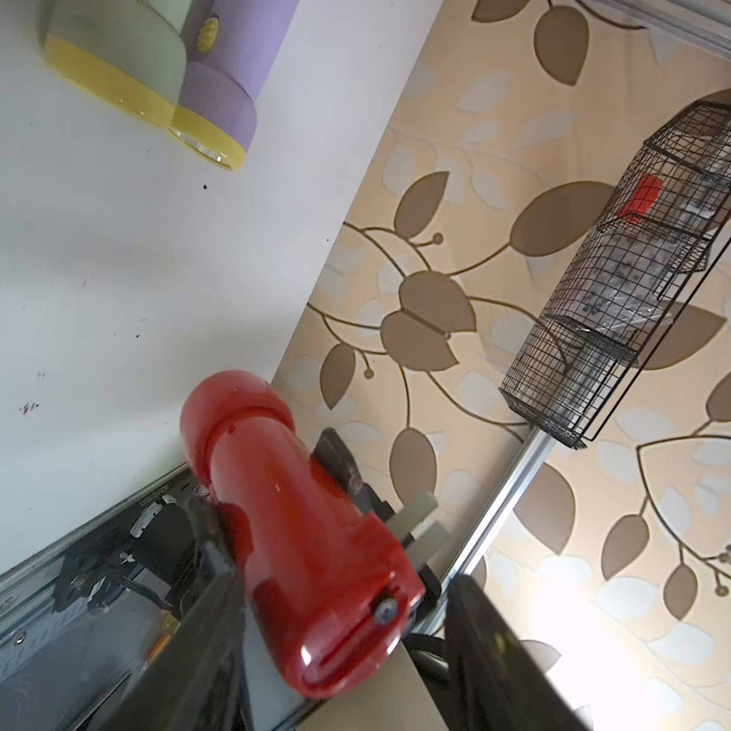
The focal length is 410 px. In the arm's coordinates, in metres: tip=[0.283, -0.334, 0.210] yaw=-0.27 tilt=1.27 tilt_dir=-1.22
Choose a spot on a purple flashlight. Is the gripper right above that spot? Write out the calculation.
Purple flashlight: pixel (240, 39)
Going straight down, the gripper lands at: (345, 594)
Gap right in the picture ≈ 0.173 m (measured parallel to the ground, though from here the point appears left of the landing spot)
Gap up in the picture ≈ -0.067 m (measured parallel to the ground, though from here the point appears above the landing spot)
Picture right, in the arm's axes = (cos(yaw), sin(yaw)) = (cos(-0.27), sin(-0.27)) = (0.964, -0.267)
Picture up, in the arm's axes = (-sin(yaw), cos(yaw)) = (0.267, 0.964)
Move = gap right × picture right + gap up × picture up = 0.173 × (0.964, -0.267) + (-0.067) × (0.267, 0.964) = (0.149, -0.111) m
Goal = tip + move = (0.283, -0.334) + (0.149, -0.111) = (0.432, -0.445) m
Length of the move = √(0.149² + (-0.111)²) = 0.186 m
Lined up (within 0.02 m)? 0.186 ≥ 0.02, so no
